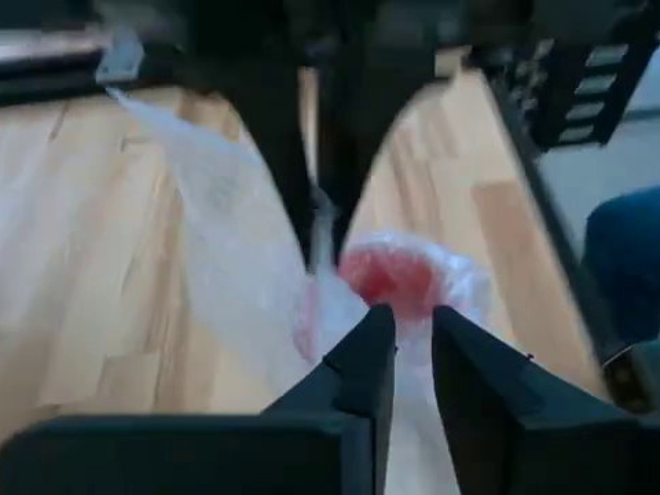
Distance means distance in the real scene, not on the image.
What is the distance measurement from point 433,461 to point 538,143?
506mm

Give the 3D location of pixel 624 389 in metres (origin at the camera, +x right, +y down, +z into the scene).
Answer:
(0.181, 0.087, 0.253)

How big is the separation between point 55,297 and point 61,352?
0.057 meters

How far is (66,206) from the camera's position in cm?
46.9

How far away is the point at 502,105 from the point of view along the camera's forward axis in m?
0.463

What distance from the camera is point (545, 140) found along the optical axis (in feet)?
2.018

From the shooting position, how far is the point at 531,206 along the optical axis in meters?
0.382

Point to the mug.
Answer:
(391, 275)

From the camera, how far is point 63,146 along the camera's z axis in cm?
52.8

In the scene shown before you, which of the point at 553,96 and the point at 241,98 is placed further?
the point at 553,96

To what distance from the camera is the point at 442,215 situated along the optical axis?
392 millimetres

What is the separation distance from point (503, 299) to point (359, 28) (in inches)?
10.41

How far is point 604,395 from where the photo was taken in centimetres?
28.3

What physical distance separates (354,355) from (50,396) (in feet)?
1.175

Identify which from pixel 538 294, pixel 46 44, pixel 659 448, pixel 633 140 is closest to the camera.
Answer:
pixel 659 448

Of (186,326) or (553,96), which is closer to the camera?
(186,326)

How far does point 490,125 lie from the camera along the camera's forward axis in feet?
1.470

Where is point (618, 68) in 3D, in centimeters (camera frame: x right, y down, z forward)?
(35.7, -22.3, 51.6)

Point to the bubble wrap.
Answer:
(406, 330)
